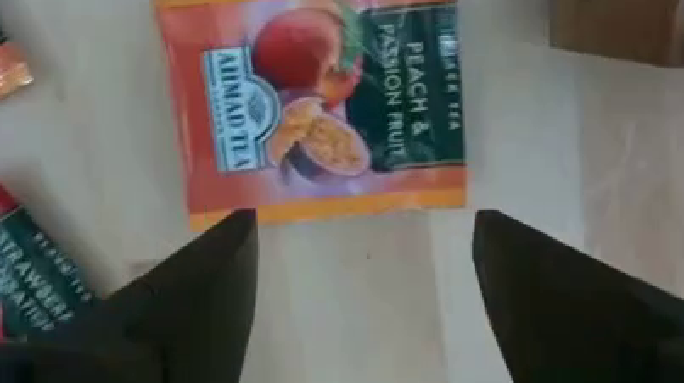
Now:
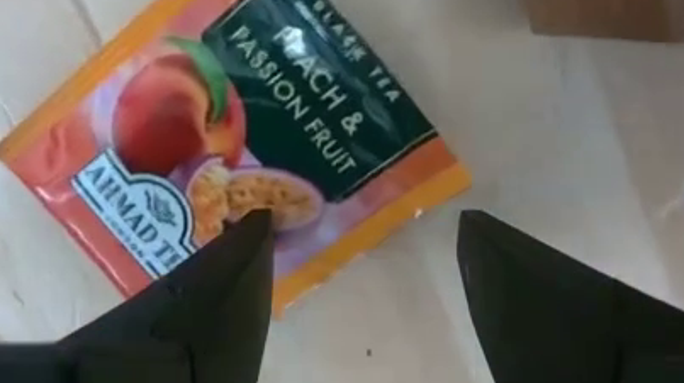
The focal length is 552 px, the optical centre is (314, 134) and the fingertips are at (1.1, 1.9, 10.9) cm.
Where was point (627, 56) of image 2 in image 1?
[603, 70]
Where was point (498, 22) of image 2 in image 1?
[525, 34]
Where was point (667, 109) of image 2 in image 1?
[614, 116]
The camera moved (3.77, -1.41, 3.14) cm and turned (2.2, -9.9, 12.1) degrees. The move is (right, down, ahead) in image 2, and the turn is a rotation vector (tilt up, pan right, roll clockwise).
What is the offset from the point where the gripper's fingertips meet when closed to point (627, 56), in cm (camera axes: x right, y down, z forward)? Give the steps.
Same point in image 1: (603, 70)
Lens distortion: small
Corrected for the turn = (603, 70) rotated by (-2.2, 9.9, -12.1) degrees = (714, 9)
Shift in x = 714 - 627 = 87 px
Pixels from centre = 714 - 314 = 400 px
Depth = (focal length * move right - pixels from centre * move ahead) / shift = (552 * 3.77 - 400 * 3.14) / 87 = (2081.04 - 1256) / 87 = 825.04 / 87 = 9.5 cm
Right of the camera = (x - centre x) * depth / focal length = (627 - 314) * 9.5 / 552 = 5.4 cm
Down from the camera = (y - centre y) * depth / focal length = (56 - 134) * 9.5 / 552 = -1.3 cm
Offset = (right, down, depth) - fingertips = (5.4, -1.3, 9.5) - (1.1, 1.9, 10.9) = (4.3, -3.2, -1.4) cm
Would closing now pinch that exact spot? no
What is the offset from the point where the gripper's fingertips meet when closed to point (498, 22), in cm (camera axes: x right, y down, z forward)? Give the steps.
Same point in image 1: (525, 34)
Lens distortion: small
Corrected for the turn = (525, 34) rotated by (-2.2, 9.9, -12.1) degrees = (614, -7)
Shift in x = 614 - 498 = 116 px
Pixels from centre = 614 - 314 = 300 px
Depth = (focal length * move right - pixels from centre * move ahead) / shift = (552 * 3.77 - 300 * 3.14) / 116 = (2081.04 - 942) / 116 = 1139.04 / 116 = 9.8 cm
Right of the camera = (x - centre x) * depth / focal length = (498 - 314) * 9.8 / 552 = 3.3 cm
Down from the camera = (y - centre y) * depth / focal length = (22 - 134) * 9.8 / 552 = -2.0 cm
Offset = (right, down, depth) - fingertips = (3.3, -2.0, 9.8) - (1.1, 1.9, 10.9) = (2.2, -3.9, -1.1) cm
Would closing now pinch that exact spot? no
